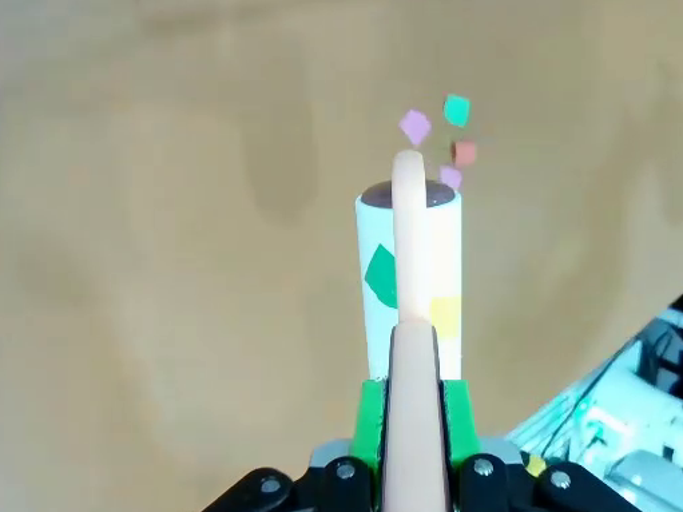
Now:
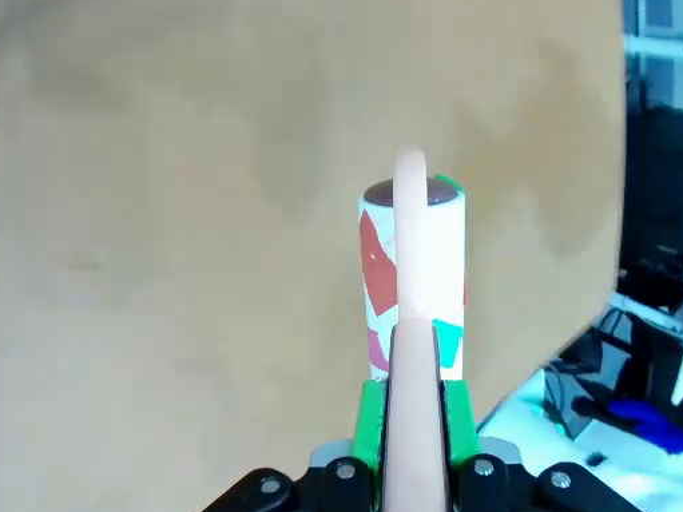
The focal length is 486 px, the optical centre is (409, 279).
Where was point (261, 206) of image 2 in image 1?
[530, 137]
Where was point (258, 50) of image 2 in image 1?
[537, 39]
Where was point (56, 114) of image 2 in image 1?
[438, 43]
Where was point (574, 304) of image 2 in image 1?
[673, 267]
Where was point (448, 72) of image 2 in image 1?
[618, 75]
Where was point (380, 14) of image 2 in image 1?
[589, 31]
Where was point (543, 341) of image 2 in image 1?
[654, 293]
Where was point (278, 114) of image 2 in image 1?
[543, 81]
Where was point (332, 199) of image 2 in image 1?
[562, 143]
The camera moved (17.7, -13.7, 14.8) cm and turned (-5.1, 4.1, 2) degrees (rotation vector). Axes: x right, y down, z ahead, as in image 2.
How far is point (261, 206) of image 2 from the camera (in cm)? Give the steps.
In image 1: (530, 137)
Lens distortion: too large to triangulate
Depth: about 30.2 cm
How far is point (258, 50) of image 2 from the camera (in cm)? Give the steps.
In image 1: (537, 39)
Lens distortion: too large to triangulate
Depth: about 26.1 cm
